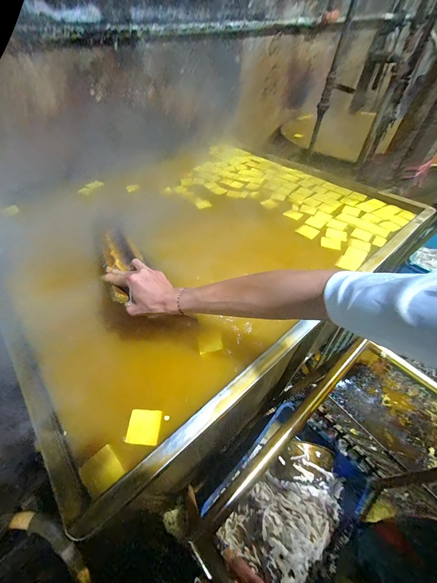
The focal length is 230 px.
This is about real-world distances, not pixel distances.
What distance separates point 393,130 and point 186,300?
48.20 inches

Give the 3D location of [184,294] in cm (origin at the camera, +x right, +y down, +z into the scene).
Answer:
(-5.7, 0.7, 38.2)

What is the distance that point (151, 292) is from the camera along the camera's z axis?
401 millimetres

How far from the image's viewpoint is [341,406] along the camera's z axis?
51.04 inches

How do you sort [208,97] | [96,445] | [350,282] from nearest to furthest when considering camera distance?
[350,282]
[96,445]
[208,97]

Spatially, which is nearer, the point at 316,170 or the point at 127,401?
the point at 127,401

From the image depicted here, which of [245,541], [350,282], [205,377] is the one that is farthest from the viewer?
[245,541]

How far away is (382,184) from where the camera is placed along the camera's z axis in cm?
102.1

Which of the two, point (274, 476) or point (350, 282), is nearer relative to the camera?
point (350, 282)

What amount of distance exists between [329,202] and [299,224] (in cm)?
20.2

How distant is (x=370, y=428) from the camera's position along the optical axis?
1.242 m

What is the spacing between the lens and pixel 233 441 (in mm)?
900

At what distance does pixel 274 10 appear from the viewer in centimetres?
119.5

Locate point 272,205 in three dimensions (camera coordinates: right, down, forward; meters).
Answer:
(0.199, -0.321, 0.903)

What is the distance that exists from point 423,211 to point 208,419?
94.9 centimetres

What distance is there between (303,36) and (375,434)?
2210 mm

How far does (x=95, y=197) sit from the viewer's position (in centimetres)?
95.7

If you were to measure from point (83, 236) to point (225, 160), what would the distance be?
0.764 metres

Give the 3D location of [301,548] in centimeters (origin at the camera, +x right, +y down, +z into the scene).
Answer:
(23.4, 73.4, 64.7)

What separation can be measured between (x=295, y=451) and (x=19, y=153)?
141.5cm

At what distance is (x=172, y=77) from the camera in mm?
1079

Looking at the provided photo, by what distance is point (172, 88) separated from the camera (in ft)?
3.664

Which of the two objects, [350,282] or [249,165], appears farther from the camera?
[249,165]
